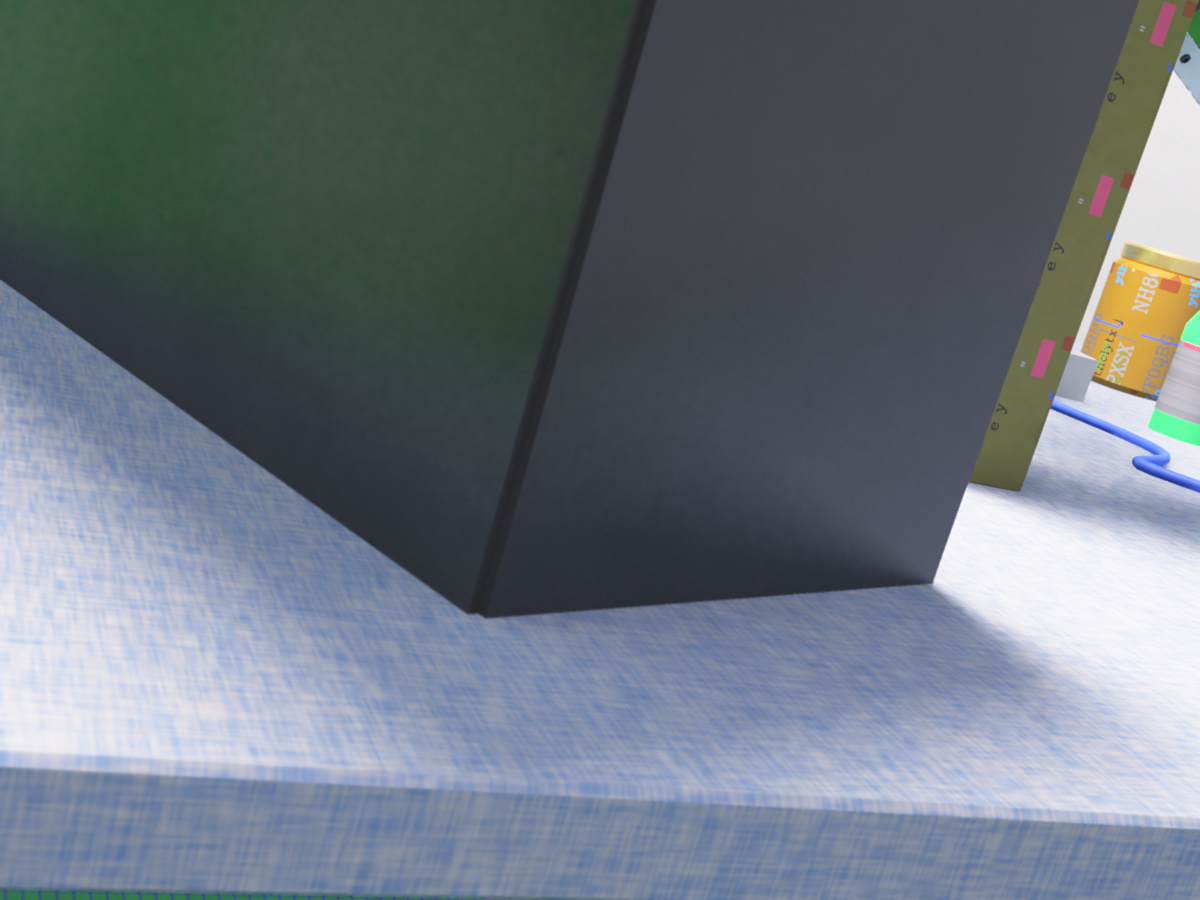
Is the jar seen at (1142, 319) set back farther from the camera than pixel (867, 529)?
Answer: yes
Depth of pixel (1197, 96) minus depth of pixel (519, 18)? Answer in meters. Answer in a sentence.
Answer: Pixel (1197, 96) is farther by 0.378 meters.
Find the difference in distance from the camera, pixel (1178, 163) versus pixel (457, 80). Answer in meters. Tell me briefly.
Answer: Just about 2.836 meters.
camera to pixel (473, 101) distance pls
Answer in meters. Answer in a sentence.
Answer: It's 0.370 meters away.
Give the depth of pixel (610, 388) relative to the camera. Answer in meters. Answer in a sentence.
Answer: Pixel (610, 388) sits about 0.368 meters away.
